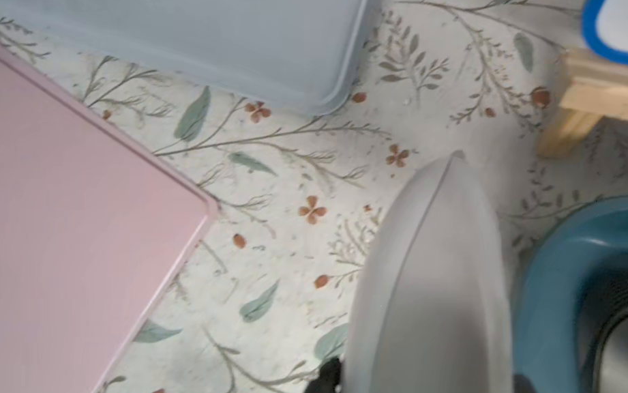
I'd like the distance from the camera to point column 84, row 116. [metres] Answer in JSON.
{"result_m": 0.291}

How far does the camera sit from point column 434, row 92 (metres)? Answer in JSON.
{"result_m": 0.250}

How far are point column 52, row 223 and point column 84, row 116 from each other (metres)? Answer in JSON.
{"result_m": 0.057}

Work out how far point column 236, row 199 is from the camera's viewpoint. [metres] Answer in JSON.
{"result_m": 0.271}

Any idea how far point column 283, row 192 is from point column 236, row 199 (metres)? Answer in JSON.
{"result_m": 0.026}

